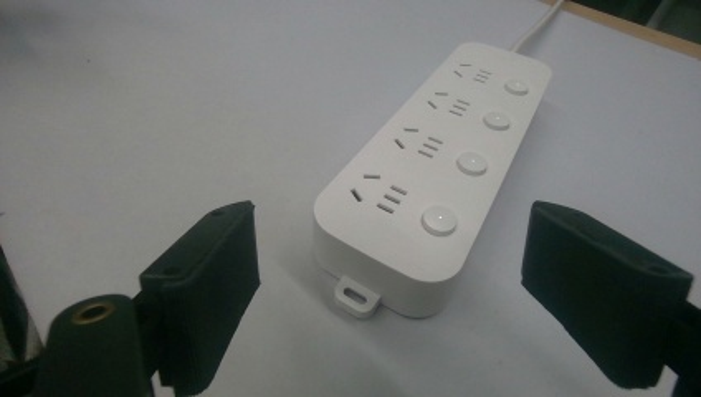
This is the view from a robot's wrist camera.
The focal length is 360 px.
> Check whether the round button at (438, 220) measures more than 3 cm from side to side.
no
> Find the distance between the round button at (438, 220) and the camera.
Somewhere near 150 mm.
